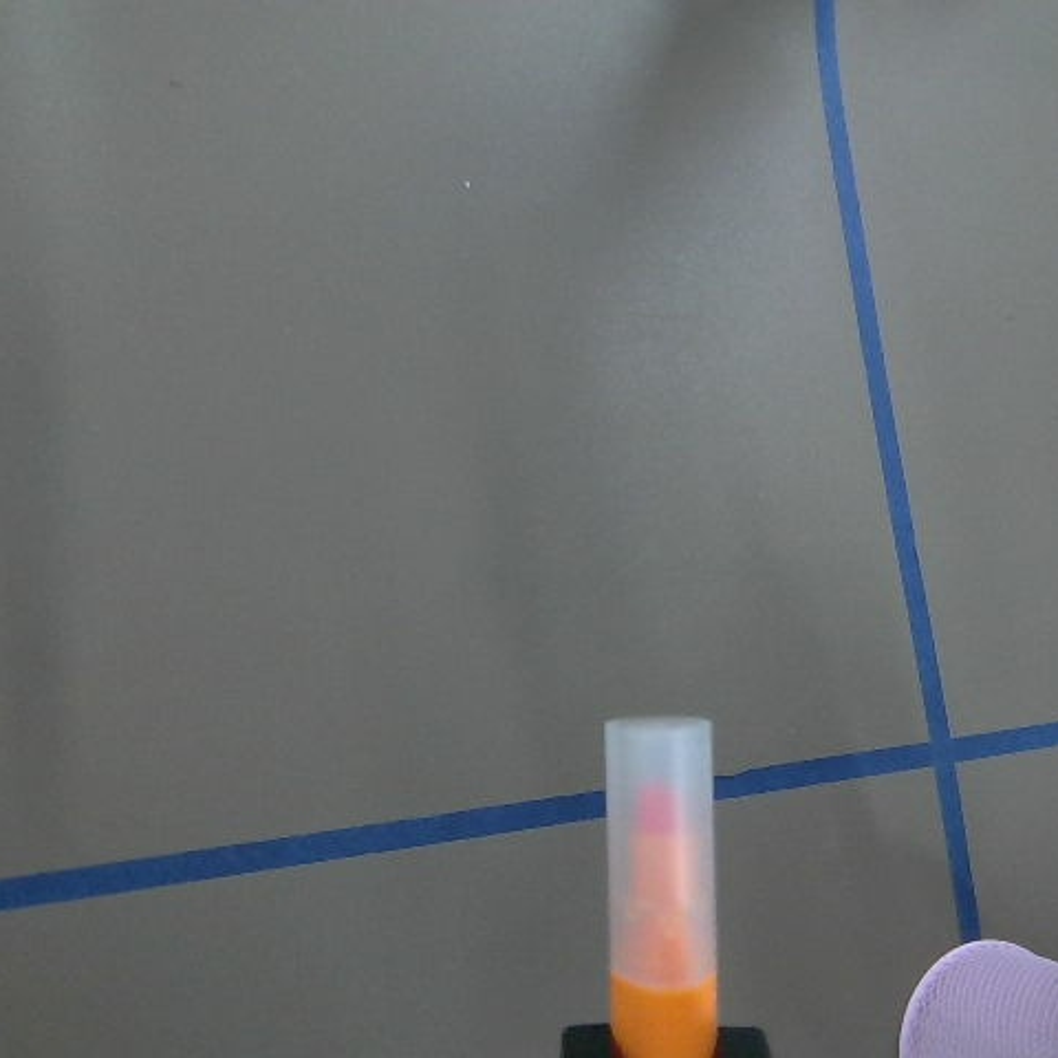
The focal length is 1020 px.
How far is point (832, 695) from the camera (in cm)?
41.7
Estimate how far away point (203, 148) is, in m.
0.384
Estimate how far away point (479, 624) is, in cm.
38.4
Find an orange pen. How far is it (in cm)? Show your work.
Pixel: (660, 759)
Edges: (608, 889), (712, 887)
Size in the image = sqrt((712 - 608)^2 + (889 - 887)^2) = 104 px
True size ≈ 1.7 cm
Depth = focal length * true size / size in the image = 1020 * 1.7 / 104 = 16.7 cm
